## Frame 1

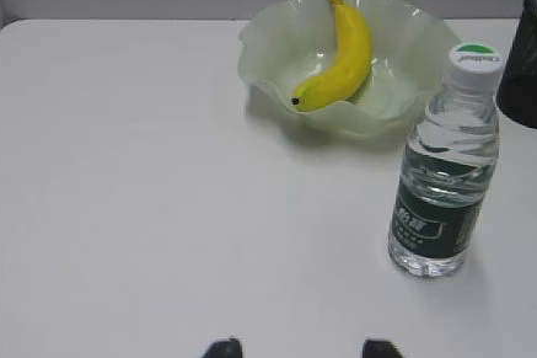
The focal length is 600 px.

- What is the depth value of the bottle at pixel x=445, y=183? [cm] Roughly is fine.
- Approximately 38 cm.
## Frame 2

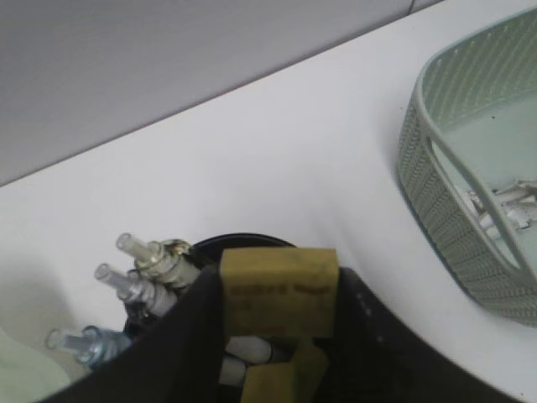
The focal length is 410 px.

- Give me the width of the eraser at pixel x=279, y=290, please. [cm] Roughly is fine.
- Approximately 3 cm.
